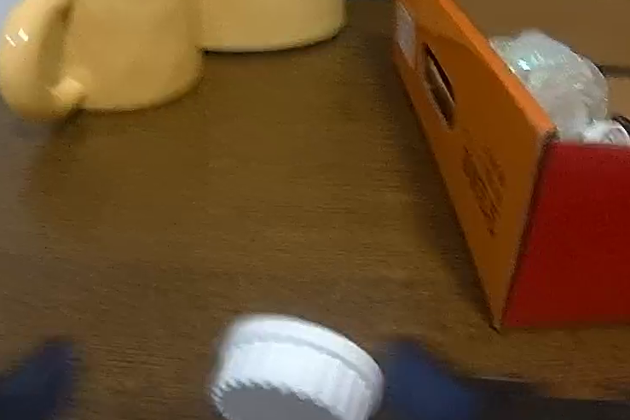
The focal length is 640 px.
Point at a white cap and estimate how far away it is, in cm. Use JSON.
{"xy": [290, 382], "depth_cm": 13.5}
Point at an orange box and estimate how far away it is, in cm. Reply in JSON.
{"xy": [575, 231], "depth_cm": 16.1}
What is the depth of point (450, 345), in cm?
18.7
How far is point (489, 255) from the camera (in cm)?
19.6
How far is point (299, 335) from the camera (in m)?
0.141
